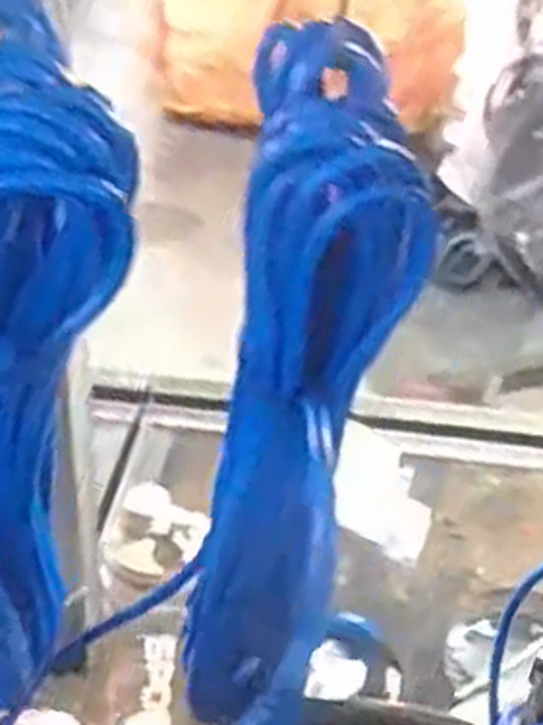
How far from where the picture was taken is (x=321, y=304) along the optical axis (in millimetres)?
463

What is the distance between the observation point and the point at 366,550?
1.176m

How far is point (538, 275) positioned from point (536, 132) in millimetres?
47

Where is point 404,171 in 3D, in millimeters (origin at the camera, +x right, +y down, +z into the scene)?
(47, -67, 432)

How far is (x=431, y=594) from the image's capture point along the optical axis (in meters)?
1.151

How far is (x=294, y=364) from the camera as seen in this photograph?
0.474m

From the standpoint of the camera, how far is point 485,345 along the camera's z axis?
2.773 metres

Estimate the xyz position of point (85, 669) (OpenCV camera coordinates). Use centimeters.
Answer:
(-16.0, 26.6, 103.6)

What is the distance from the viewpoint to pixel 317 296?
461 mm

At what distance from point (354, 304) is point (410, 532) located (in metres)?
0.752

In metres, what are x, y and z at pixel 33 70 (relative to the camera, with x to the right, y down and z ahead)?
(-0.083, -0.102, 0.447)

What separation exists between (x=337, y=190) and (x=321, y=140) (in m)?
0.018

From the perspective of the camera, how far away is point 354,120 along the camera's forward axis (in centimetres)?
43.9

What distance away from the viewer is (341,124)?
0.436 metres

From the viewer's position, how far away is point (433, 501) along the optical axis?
1.276m
